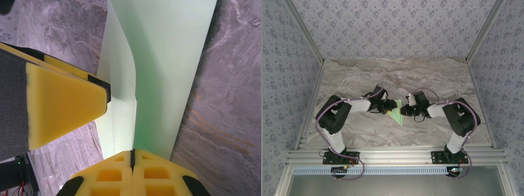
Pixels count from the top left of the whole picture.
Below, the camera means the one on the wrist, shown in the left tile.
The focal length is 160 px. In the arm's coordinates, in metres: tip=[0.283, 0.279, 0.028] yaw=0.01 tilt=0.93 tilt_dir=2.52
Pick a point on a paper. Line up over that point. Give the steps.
Paper: at (171, 61)
Going straight down, the gripper lands at: (148, 153)
Offset right in the image ≈ 0.021 m
Offset up in the image ≈ 0.056 m
Image right, in the arm's axes = (cos(yaw), sin(yaw)) = (cos(0.01), sin(0.01)) = (1.000, 0.010)
Image up, in the arm's axes = (-sin(yaw), cos(yaw)) = (-0.010, 1.000)
Move = offset right * image right + offset up * image up = 0.021 * (1.000, 0.010) + 0.056 * (-0.010, 1.000) = (0.020, 0.056) m
Goal = tip + move = (0.283, 0.279) + (0.020, 0.056) = (0.303, 0.335) m
Distance to move = sqrt(0.020^2 + 0.056^2) = 0.059 m
Lined up before the move (within 0.02 m)? 0.059 >= 0.02, so no
